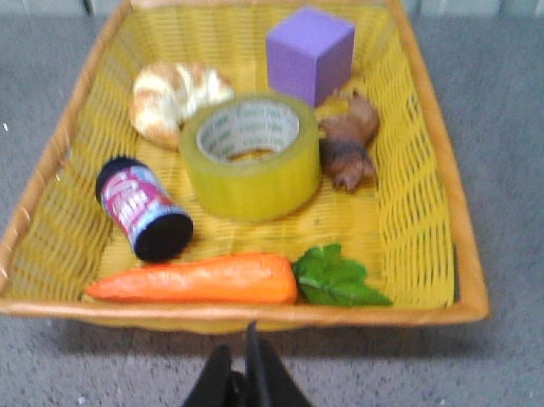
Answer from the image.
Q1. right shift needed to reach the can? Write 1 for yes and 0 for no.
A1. 0

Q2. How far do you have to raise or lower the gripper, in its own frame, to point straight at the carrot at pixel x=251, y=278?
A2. 6.6 centimeters down.

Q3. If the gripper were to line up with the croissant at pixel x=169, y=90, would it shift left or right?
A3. Left.

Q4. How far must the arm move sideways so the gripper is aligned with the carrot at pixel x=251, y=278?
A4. 0.7 centimeters right.

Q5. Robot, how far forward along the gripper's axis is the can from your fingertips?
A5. 24.1 centimeters.

